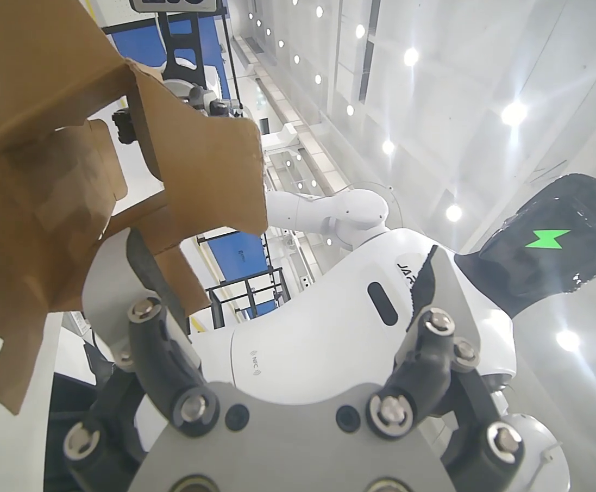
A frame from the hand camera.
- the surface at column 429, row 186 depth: 4.67 m.
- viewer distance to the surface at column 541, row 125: 3.13 m.
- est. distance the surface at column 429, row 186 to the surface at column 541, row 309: 2.49 m.
